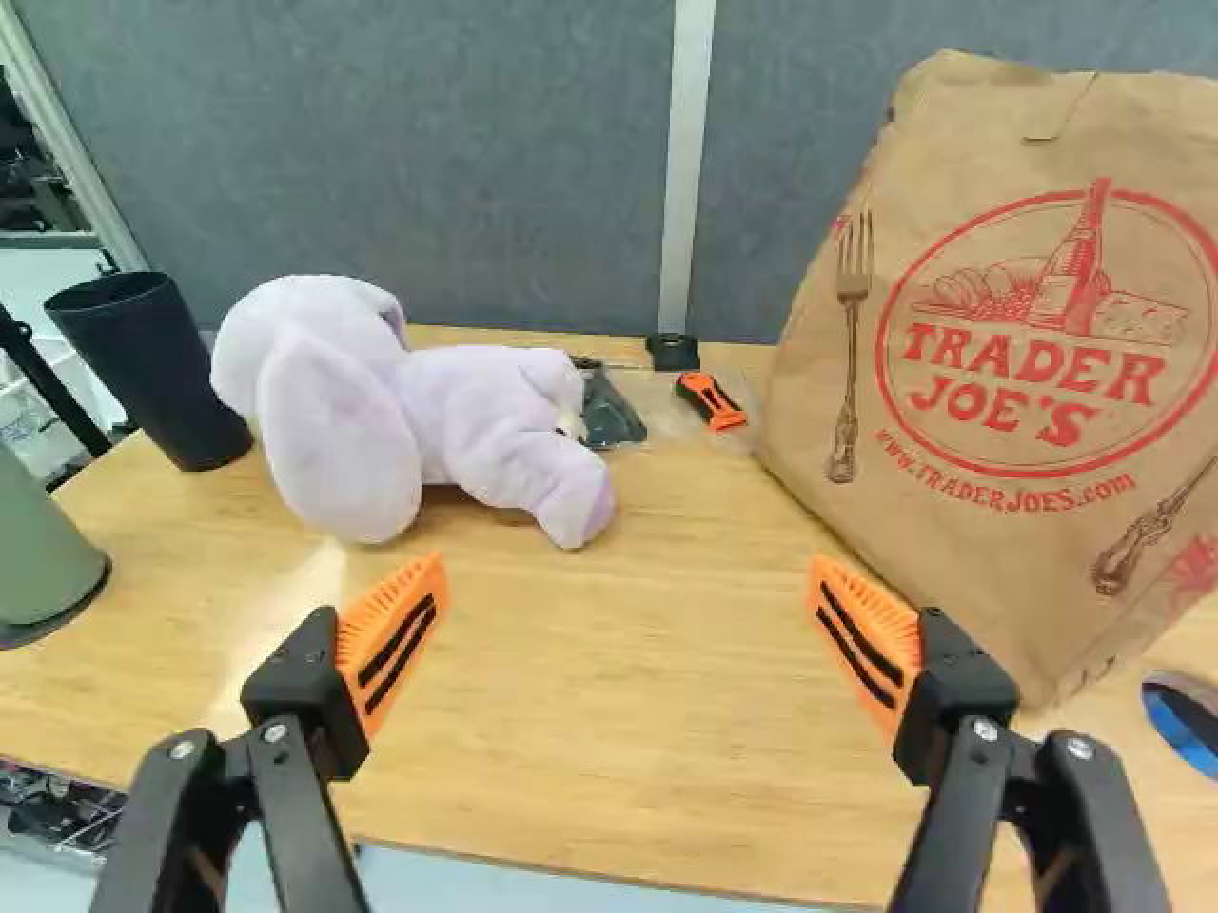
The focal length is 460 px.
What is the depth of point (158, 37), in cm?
53.8
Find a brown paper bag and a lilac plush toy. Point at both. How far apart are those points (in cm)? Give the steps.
Brown paper bag: pixel (1013, 447), depth ≈ 29.5 cm
Lilac plush toy: pixel (366, 419), depth ≈ 30.8 cm
Offset across the image ≈ 43.1 cm
Depth offset = 30.8 - 29.5 = 1.3 cm
Total distance = sqrt(offset across the image^2 + depth offset^2) = sqrt(43.1^2 + 1.3^2) = 43.1 cm
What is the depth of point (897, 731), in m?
0.122
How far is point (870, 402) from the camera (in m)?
0.362
